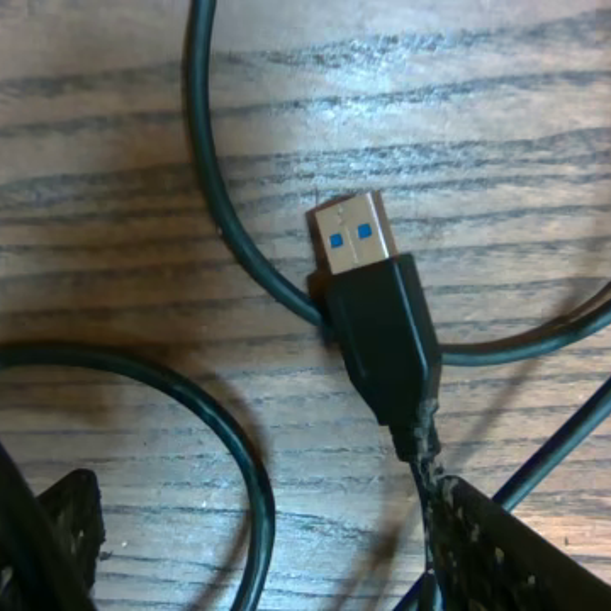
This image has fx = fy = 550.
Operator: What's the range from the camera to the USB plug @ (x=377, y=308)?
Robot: roughly 9.8cm
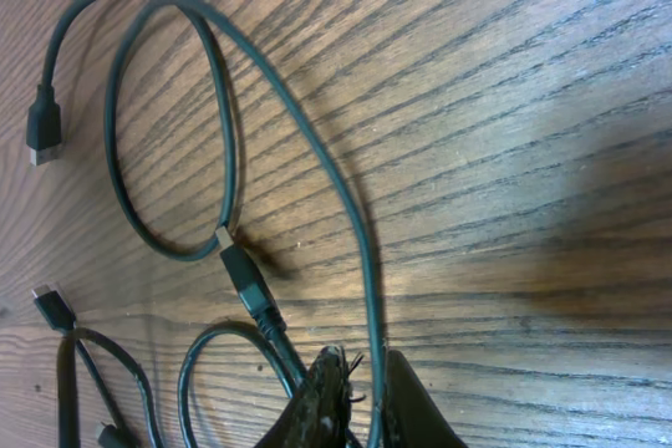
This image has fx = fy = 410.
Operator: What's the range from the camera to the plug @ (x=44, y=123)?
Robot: roughly 21.2cm
